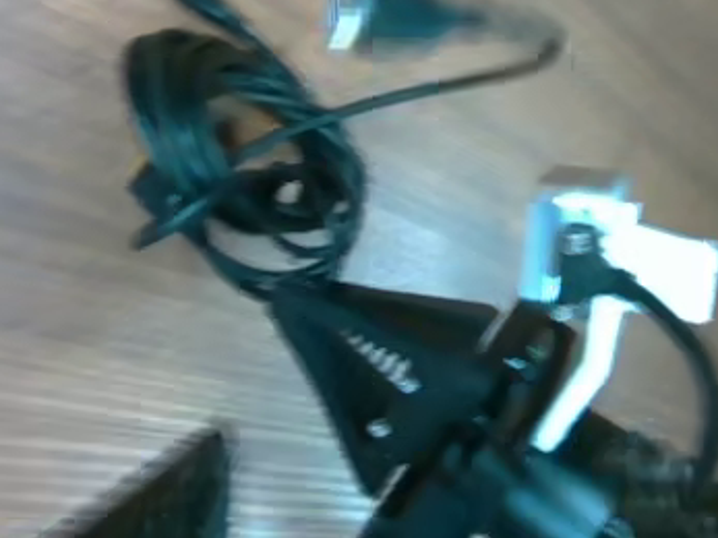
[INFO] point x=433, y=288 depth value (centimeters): 40
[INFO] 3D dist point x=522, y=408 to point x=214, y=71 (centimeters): 19
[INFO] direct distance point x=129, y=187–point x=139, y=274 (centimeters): 4
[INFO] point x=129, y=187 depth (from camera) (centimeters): 30
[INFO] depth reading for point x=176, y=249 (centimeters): 32
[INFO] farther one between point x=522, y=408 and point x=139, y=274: point x=139, y=274
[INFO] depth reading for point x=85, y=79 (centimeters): 29
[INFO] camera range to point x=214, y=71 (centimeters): 29
